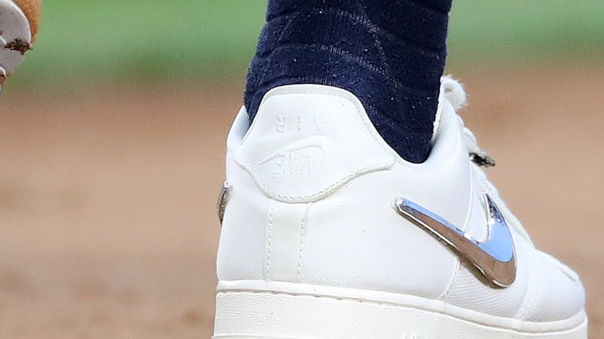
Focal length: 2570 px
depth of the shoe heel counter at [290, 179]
approximately 0.96 m
